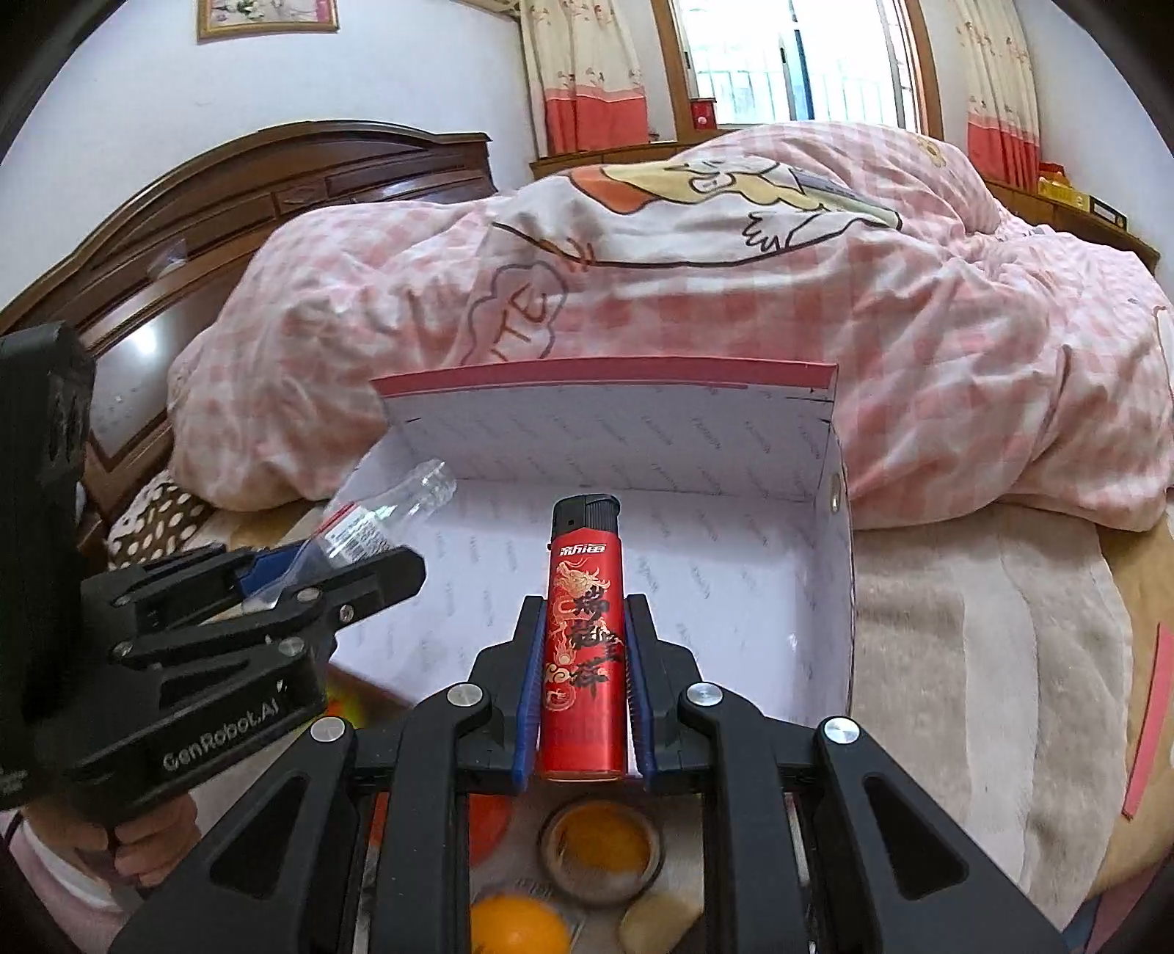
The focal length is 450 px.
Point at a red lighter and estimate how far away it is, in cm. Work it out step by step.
Pixel: (584, 632)
Opposite edges: (545, 637), (625, 637)
Apparent span = 625 - 545 = 80 px
Physical span ≈ 1.9 cm
Distance = focal length * physical span / apparent span = 450 * 1.9 / 80 = 10.7 cm
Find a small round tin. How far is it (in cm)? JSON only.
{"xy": [602, 852], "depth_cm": 13.0}
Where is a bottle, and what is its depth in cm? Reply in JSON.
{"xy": [382, 514], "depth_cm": 15.2}
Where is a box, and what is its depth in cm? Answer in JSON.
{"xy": [610, 434], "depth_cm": 24.7}
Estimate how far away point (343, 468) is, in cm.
33.6
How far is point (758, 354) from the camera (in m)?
0.223
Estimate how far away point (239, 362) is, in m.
0.321
